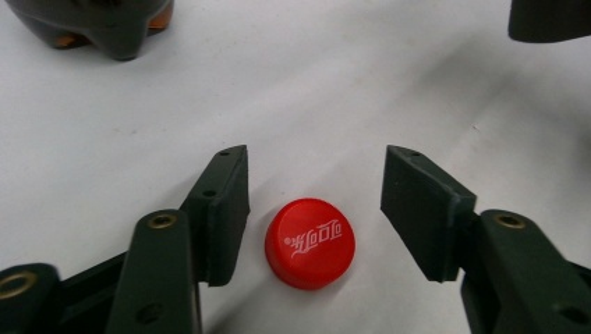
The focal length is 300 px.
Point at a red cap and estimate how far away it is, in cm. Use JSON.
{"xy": [311, 242], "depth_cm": 10.5}
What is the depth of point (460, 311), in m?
0.118
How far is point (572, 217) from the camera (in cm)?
15.9
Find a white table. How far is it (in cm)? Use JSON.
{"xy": [349, 89], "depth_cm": 16.0}
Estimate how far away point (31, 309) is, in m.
0.047
